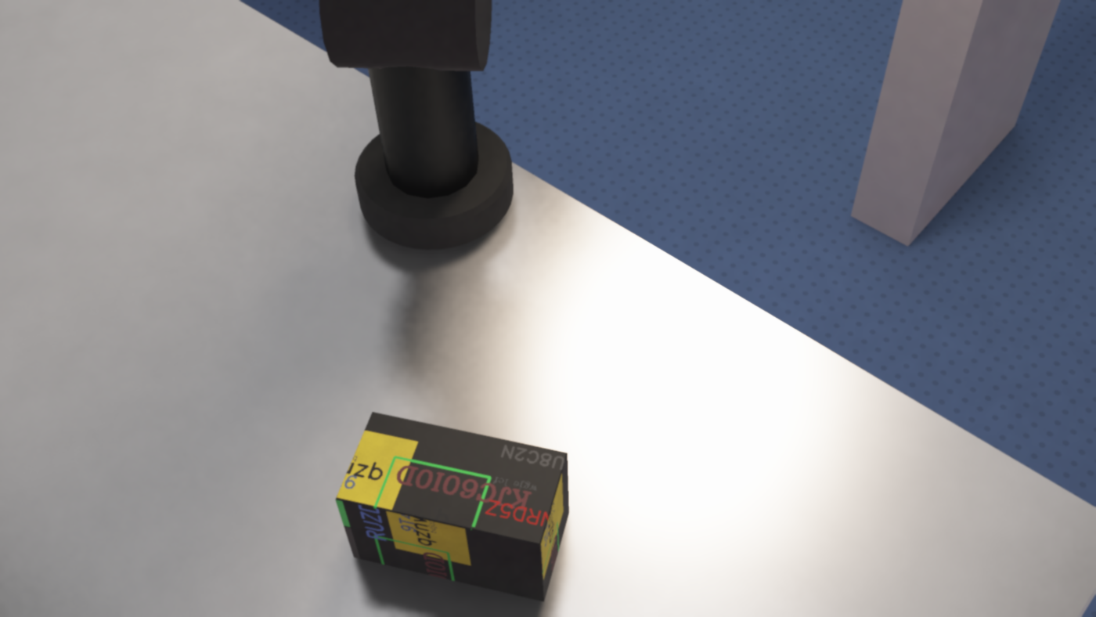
<question>closer one? the point at (379, 488) / the point at (676, 89)</question>
<answer>the point at (379, 488)</answer>
<question>Checking: how far is the box at (456, 505) from my camera right now (cm)?</question>
<answer>74.2 cm</answer>
<question>What's the range from the camera to the point at (917, 12) (cm)?</question>
<answer>185.1 cm</answer>
<question>Depth comparison between the point at (765, 611) and the point at (463, 142): which is farther?</question>
<answer>the point at (463, 142)</answer>
